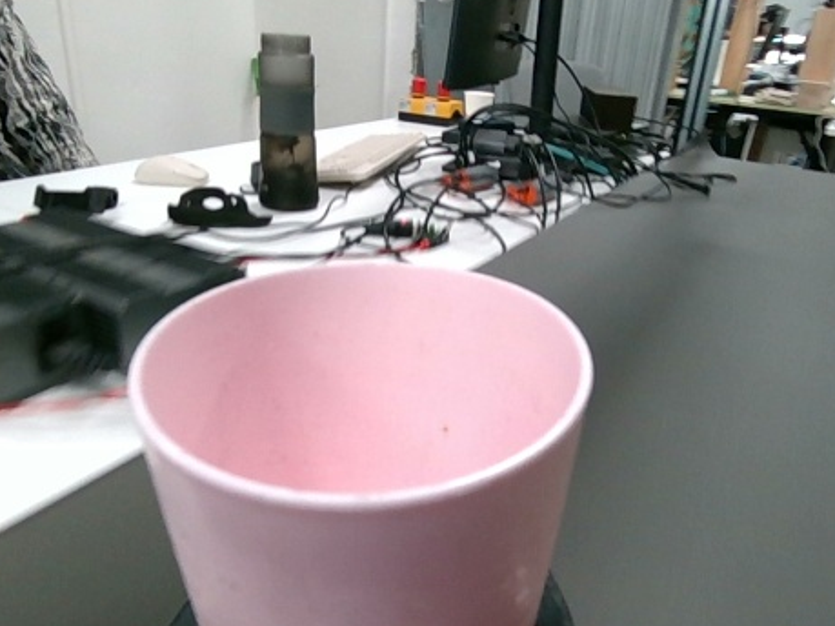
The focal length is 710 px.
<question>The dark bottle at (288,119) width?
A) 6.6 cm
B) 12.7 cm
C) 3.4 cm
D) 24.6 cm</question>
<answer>A)</answer>
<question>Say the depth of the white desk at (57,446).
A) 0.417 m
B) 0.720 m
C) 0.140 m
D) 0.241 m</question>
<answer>A)</answer>
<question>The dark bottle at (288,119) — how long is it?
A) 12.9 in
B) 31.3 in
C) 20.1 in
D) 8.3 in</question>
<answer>D)</answer>
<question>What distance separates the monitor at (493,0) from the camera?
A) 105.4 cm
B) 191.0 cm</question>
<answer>A)</answer>
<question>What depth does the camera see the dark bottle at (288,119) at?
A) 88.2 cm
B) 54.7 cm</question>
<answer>A)</answer>
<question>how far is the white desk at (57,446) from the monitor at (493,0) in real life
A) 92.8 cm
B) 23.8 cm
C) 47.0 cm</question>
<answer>A)</answer>
